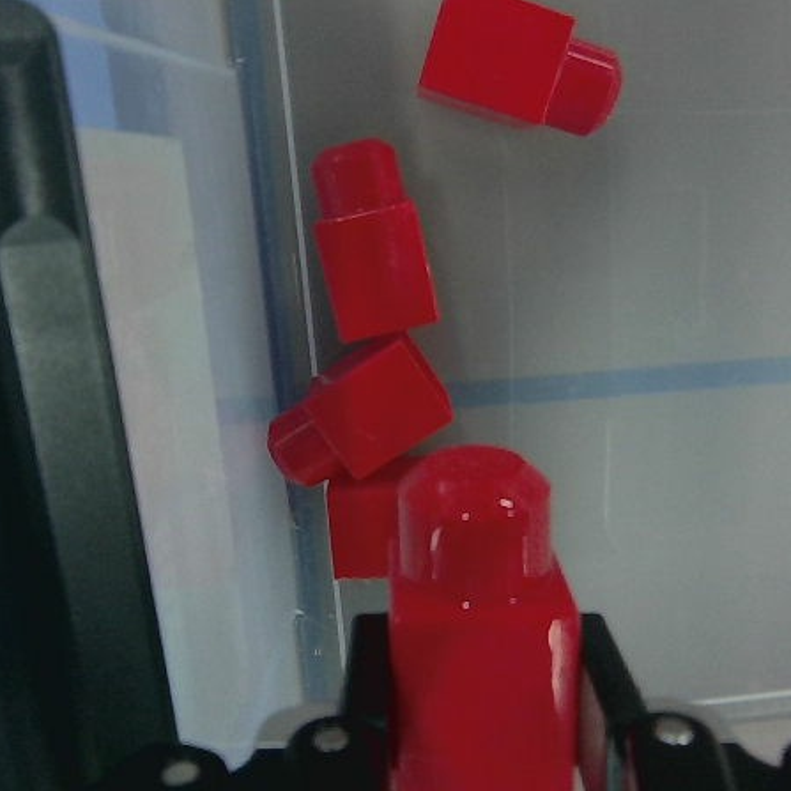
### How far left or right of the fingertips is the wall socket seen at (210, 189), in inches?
not in the image

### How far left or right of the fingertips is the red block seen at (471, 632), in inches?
0.1 left

